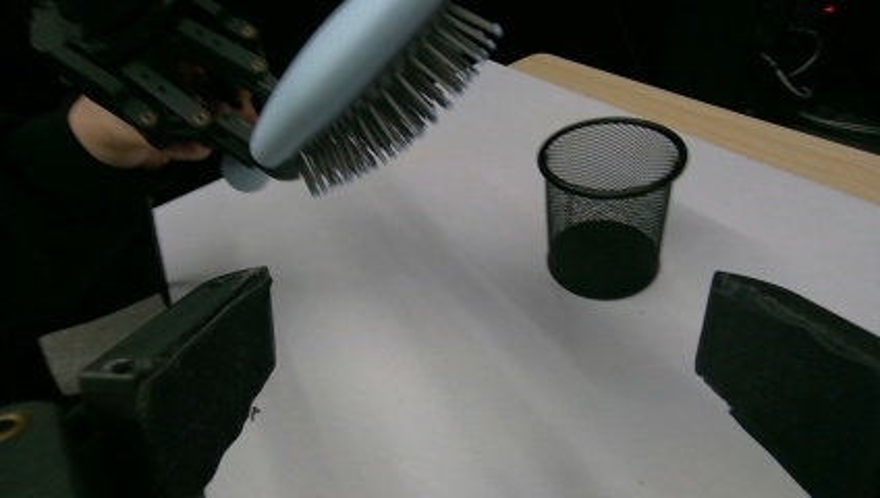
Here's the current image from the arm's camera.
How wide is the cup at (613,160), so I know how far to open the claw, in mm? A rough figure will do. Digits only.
72
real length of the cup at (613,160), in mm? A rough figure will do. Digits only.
124
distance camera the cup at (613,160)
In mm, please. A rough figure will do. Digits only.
330
